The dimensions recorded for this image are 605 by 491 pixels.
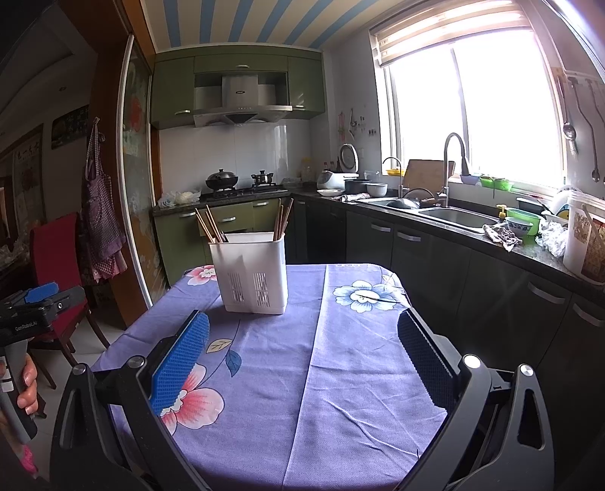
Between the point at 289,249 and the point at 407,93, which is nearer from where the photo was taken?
the point at 407,93

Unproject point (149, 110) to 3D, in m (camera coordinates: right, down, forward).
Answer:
(-1.400, -1.292, 1.530)

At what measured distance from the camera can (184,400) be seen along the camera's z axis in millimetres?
251

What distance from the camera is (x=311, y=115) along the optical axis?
231.0cm

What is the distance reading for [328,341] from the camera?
1.246 feet

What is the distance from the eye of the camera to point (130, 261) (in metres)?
1.236

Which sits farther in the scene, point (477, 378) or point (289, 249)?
point (289, 249)

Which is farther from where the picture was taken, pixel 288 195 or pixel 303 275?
pixel 288 195

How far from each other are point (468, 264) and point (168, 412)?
0.880 metres

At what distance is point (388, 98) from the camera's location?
156.2 cm

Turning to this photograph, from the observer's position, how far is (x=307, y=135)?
2.567 m

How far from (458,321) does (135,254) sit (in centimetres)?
173.6

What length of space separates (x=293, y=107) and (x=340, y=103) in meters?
0.482

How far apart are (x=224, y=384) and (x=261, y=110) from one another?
221.2 centimetres

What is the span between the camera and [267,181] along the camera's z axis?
227.0 cm

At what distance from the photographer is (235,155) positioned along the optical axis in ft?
7.641

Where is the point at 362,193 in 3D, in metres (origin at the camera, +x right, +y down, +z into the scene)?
(0.407, -0.368, 1.481)

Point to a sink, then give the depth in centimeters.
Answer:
(458,217), 103.3 centimeters
